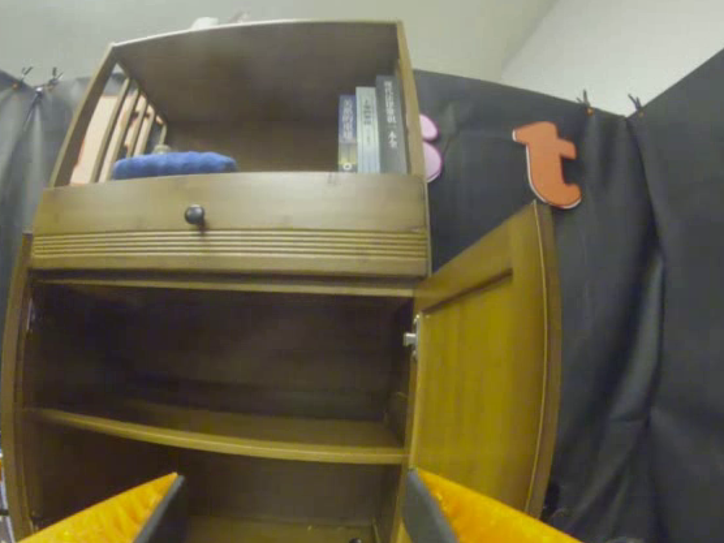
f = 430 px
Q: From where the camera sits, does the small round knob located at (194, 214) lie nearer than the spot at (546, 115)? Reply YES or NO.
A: YES
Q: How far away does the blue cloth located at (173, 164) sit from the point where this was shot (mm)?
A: 541 millimetres.
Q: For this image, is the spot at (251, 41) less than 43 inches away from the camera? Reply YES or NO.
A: YES
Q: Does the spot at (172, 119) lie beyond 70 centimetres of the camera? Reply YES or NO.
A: YES
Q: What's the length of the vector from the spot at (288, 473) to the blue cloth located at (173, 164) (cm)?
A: Roughly 70.5 centimetres in a straight line.
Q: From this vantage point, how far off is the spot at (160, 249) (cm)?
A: Depth: 47.5 centimetres.
